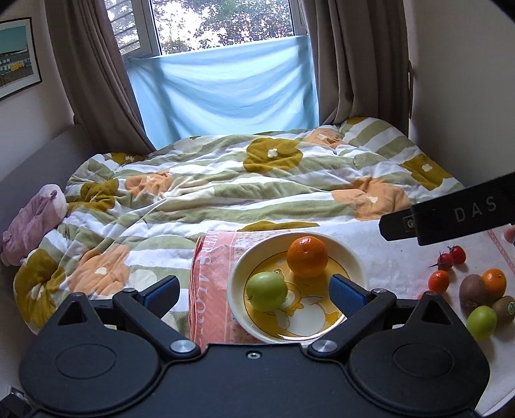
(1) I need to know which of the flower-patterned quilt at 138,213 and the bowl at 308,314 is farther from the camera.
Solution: The flower-patterned quilt.
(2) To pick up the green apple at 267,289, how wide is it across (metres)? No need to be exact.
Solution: ~0.05 metres.
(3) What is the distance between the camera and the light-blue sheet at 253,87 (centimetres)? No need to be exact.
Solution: ~134 centimetres.
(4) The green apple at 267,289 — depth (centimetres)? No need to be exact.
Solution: ~30 centimetres.
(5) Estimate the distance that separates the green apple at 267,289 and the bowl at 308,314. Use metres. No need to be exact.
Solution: ~0.07 metres.
